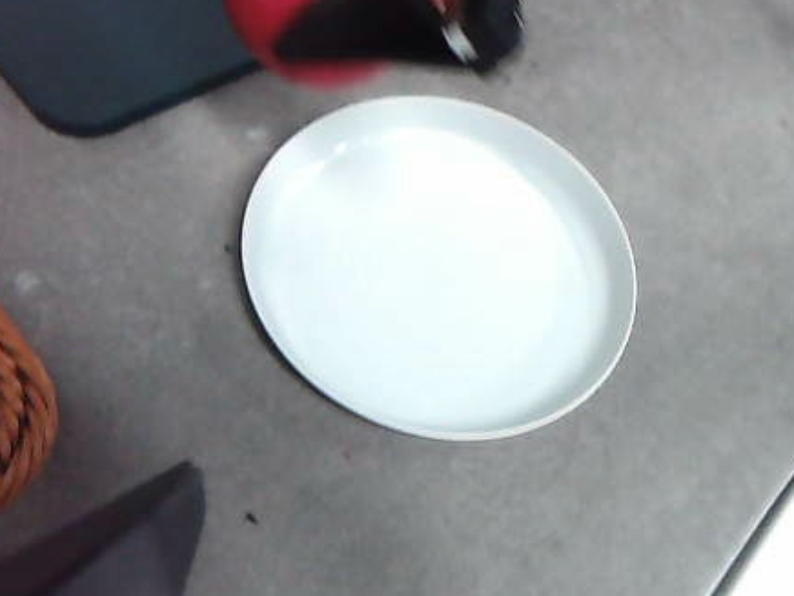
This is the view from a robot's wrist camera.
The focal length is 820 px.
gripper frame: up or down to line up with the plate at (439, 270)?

down

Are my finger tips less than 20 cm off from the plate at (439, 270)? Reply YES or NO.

NO

